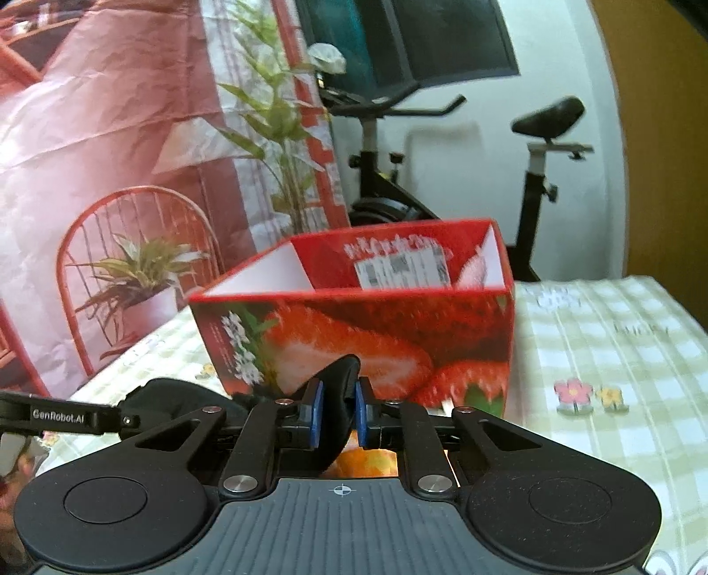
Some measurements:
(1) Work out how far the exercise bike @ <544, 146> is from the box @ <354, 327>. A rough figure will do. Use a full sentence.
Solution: The estimated distance from the box @ <354, 327> to the exercise bike @ <544, 146> is 87 cm.
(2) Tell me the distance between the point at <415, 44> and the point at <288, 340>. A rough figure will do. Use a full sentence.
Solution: As the crow flies, the point at <415, 44> to the point at <288, 340> is 154 cm.
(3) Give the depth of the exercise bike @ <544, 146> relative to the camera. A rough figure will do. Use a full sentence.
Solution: Along the camera's viewing axis, the exercise bike @ <544, 146> is 71 cm out.
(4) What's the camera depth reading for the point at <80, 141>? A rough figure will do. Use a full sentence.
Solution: The point at <80, 141> has a depth from the camera of 47 cm.
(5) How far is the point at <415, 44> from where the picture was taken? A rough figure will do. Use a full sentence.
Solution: Looking through the camera, the point at <415, 44> is about 111 cm away.
